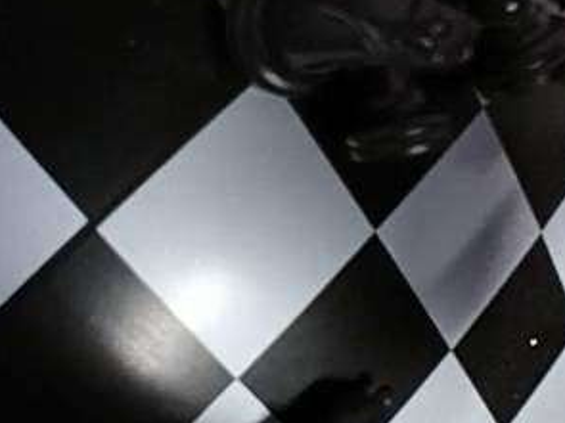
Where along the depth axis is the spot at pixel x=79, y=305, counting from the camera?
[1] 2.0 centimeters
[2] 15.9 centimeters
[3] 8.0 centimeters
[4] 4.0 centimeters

[3] 8.0 centimeters

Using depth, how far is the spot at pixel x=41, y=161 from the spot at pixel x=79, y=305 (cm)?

1.9 centimeters.

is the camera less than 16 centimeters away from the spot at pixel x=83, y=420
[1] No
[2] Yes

[2] Yes

